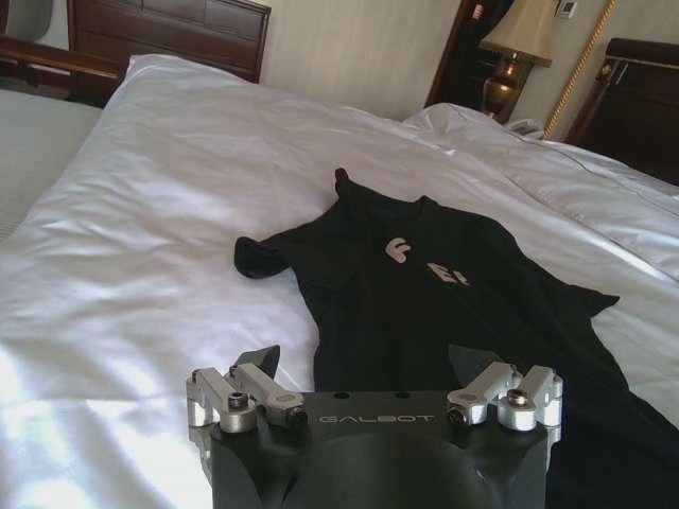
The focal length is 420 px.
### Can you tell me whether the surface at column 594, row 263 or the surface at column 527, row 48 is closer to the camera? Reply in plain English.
Looks like the surface at column 594, row 263.

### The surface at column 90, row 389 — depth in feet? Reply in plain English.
The camera is 1 ft from the surface at column 90, row 389.

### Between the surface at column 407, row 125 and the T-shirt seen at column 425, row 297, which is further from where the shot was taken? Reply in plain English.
The surface at column 407, row 125 is further.

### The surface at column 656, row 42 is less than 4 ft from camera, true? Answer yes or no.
No.

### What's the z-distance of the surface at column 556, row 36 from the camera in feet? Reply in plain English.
8 ft or so.

